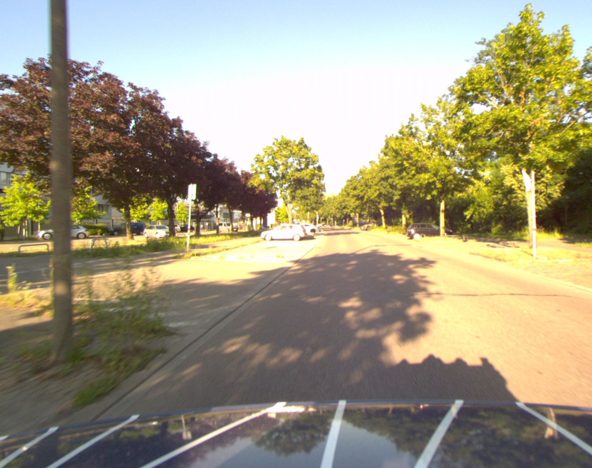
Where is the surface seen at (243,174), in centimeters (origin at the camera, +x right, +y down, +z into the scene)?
(-823, -979, 5863)

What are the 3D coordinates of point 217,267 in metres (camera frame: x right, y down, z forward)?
(-2.81, 1.25, 13.47)

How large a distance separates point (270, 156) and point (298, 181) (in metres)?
3.53

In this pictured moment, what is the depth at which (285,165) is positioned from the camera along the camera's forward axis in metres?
32.3

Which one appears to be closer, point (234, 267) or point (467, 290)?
point (467, 290)

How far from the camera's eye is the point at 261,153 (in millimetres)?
33884

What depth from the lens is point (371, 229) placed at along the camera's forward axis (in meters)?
58.6

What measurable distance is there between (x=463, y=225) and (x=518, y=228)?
9503mm

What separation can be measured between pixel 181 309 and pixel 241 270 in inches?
210

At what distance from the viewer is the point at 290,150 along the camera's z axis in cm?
3210

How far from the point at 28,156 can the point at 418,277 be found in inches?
791

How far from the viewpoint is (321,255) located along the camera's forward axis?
18.3 m

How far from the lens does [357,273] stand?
11.4m

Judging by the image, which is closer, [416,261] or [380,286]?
[380,286]

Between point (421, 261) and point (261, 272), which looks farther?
point (421, 261)

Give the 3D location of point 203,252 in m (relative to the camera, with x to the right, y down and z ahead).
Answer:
(-4.75, 0.98, 19.25)

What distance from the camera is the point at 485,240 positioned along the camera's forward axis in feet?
81.1

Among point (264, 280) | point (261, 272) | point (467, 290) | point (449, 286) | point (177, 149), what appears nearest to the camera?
point (467, 290)

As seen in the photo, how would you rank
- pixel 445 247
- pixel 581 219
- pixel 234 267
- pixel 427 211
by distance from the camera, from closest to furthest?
1. pixel 234 267
2. pixel 445 247
3. pixel 581 219
4. pixel 427 211

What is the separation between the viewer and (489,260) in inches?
529

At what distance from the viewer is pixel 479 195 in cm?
3166

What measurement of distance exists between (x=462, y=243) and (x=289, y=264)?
14.4m

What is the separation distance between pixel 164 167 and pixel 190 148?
5316 mm
